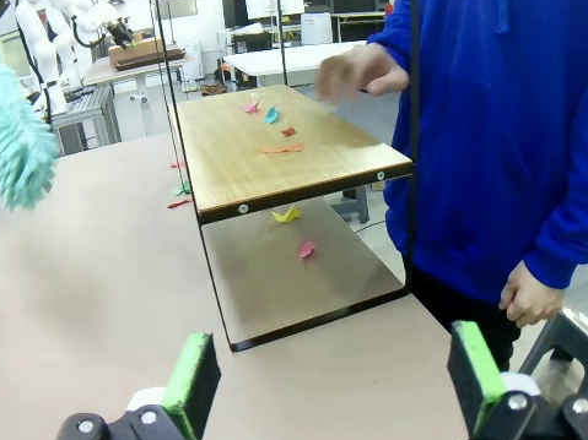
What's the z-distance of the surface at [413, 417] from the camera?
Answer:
About 34.6 cm
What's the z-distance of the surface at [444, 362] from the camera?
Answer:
About 39.4 cm
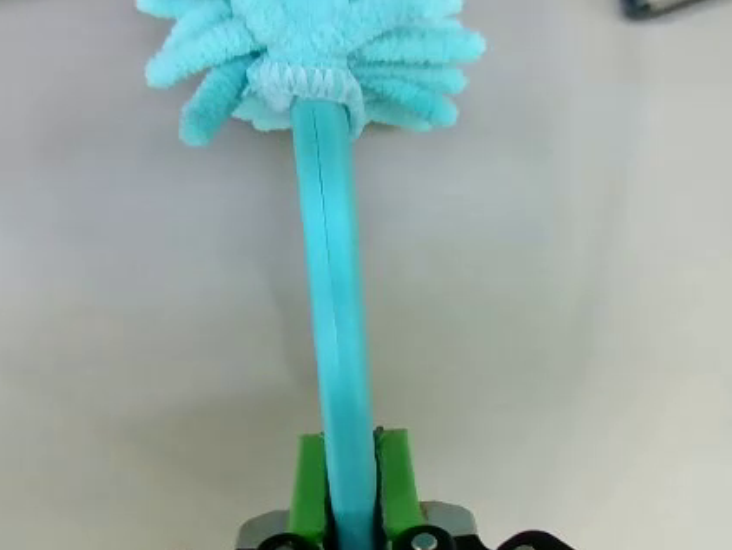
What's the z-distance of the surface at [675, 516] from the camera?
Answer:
About 23.7 cm
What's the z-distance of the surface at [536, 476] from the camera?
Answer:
About 22.4 cm
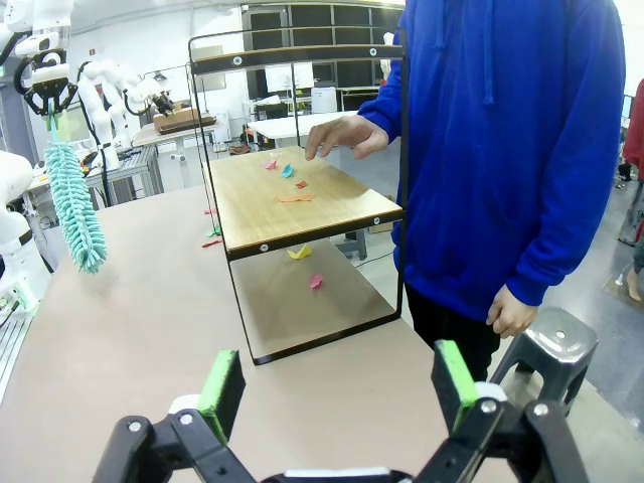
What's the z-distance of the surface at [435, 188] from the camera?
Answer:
About 55.7 cm
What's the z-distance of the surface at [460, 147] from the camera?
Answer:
About 47.4 cm
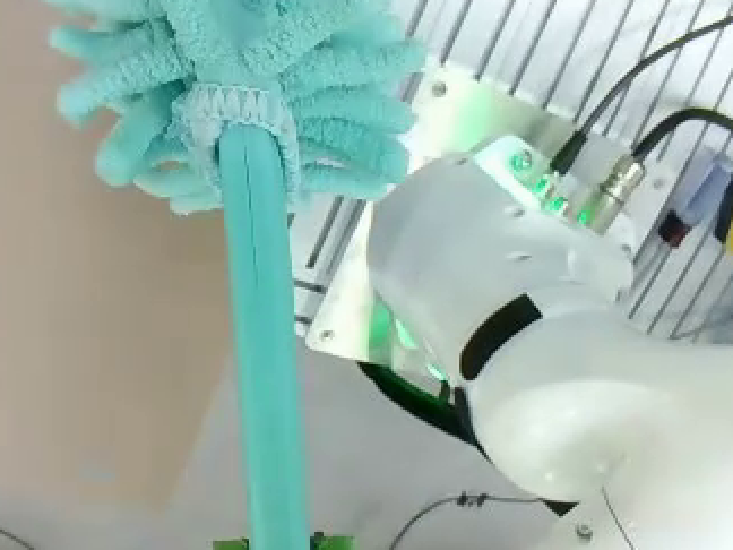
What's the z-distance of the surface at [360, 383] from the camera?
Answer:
About 162.0 cm
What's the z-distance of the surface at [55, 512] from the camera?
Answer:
About 157.8 cm
